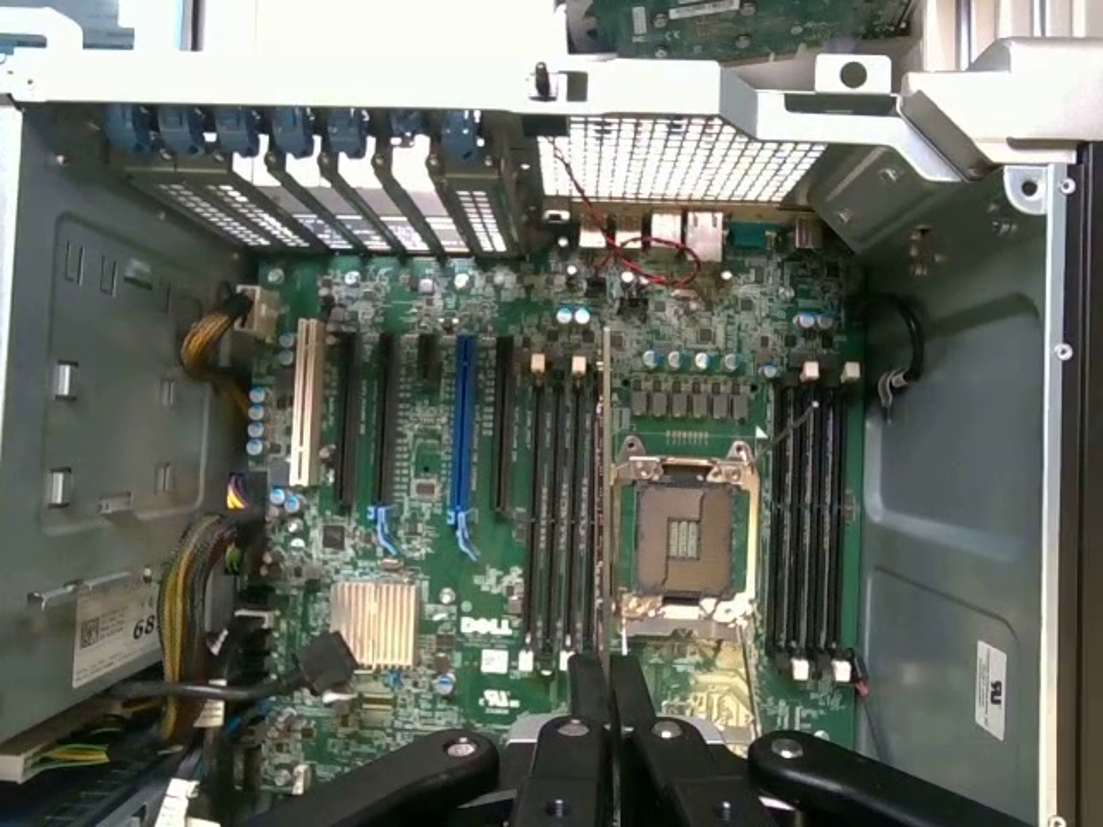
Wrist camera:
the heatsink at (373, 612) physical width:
1.8 inches
